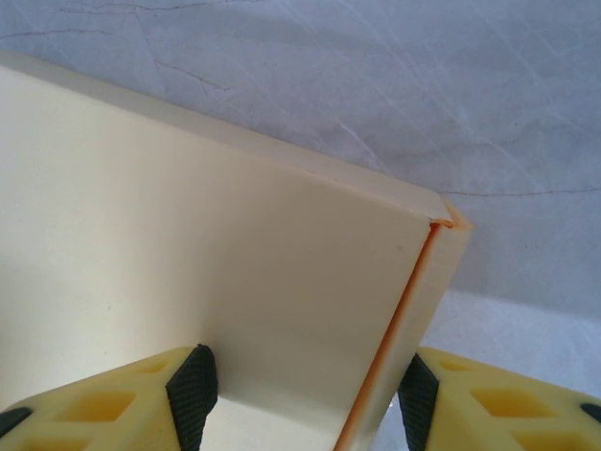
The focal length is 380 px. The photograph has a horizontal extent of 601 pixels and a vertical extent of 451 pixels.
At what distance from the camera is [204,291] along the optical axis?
0.284ft

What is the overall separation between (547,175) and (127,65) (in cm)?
13.3

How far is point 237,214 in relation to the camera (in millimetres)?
80

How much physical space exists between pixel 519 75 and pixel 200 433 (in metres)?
0.119

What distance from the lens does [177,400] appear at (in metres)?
0.073

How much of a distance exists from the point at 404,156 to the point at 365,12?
4.1cm

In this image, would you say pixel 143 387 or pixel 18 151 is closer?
pixel 143 387

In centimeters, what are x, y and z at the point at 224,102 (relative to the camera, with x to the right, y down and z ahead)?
(-2.4, -3.9, 11.9)

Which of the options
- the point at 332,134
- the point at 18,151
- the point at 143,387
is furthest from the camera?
the point at 332,134

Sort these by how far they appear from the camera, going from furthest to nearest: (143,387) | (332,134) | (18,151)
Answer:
(332,134)
(18,151)
(143,387)

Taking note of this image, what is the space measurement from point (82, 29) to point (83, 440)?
12.7 cm

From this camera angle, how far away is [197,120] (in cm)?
10.2

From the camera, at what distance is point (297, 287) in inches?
3.19

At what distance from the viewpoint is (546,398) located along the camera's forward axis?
64 mm

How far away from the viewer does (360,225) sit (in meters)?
0.075

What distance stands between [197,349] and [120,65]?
0.098m

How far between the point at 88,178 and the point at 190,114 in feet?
0.116

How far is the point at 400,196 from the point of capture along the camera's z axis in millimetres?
81

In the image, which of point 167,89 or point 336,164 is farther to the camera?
point 167,89

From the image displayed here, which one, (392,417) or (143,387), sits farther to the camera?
(392,417)

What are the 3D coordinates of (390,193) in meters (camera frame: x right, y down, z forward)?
(0.019, -0.007, 0.081)

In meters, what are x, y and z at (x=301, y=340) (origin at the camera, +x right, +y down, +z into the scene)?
(0.000, 0.026, 0.084)

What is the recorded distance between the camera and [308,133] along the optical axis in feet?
0.374
